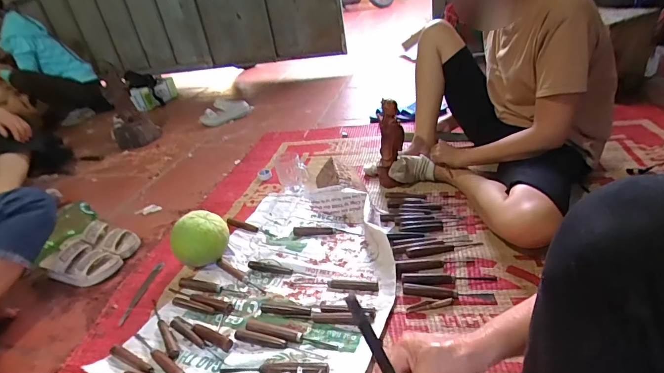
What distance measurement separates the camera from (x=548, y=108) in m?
0.804

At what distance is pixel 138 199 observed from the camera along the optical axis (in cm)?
125.3

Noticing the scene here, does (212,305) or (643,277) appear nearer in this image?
(643,277)

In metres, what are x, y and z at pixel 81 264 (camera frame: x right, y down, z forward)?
(-0.598, 0.188, 0.914)

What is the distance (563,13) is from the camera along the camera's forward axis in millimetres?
758

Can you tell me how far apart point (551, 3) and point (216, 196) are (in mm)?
1006

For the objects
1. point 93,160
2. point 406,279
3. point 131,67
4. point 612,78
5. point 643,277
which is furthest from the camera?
point 131,67

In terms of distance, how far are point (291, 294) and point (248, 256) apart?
0.605 ft

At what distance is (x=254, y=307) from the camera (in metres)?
0.772

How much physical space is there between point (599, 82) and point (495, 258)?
1.535ft

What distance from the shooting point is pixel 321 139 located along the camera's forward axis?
57.77 inches

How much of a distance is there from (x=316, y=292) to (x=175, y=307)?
0.303 metres

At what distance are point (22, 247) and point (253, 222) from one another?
495 mm

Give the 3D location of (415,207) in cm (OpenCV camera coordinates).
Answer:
(21.9, 5.4, 98.4)

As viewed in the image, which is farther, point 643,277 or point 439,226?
point 439,226

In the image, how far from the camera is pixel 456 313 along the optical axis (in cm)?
69.7

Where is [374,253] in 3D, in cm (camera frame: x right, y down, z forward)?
(9.7, 15.4, 86.4)

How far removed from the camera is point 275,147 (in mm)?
1481

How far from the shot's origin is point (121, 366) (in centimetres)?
69.2

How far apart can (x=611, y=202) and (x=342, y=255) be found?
2.204 feet

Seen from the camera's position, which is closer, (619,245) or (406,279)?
(619,245)

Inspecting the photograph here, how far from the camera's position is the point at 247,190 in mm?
1209

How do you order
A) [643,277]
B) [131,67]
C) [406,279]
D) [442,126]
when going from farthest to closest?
[131,67] → [442,126] → [406,279] → [643,277]
